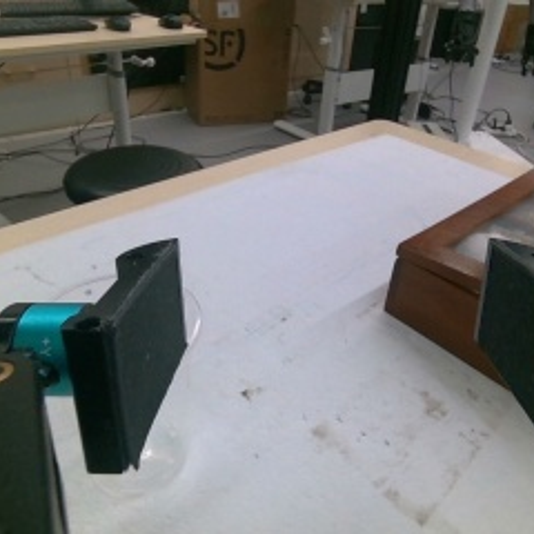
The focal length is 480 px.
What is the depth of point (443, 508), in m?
0.246
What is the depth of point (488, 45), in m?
2.026
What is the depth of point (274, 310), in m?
0.368
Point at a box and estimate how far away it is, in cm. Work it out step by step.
Location: (239, 61)
Endpoints: (185, 62), (288, 62)
Size in the image = 288 - 185 = 103 px
Actual size: about 54.2 cm
Distance from the camera = focal length * actual size / size in the image = 480 * 54.2 / 103 = 252.6 cm
